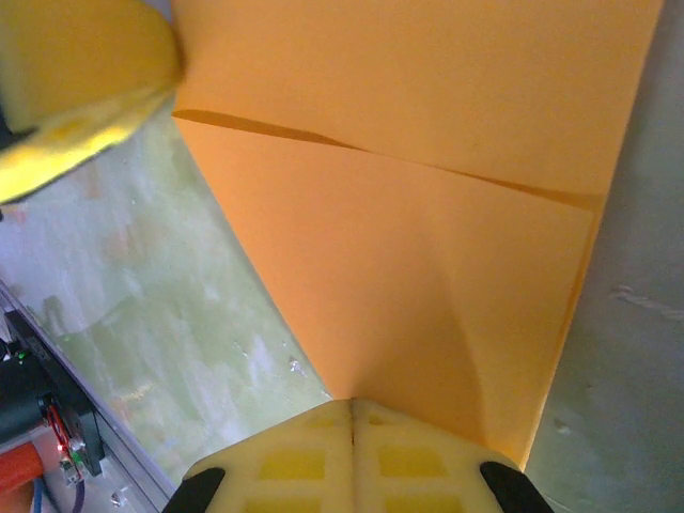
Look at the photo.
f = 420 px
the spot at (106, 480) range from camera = 32.8 centimetres.
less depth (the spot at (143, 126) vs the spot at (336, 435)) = The spot at (336, 435).
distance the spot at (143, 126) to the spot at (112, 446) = 25.4 centimetres.
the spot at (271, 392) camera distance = 11.8 centimetres.
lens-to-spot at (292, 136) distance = 8.2 centimetres.
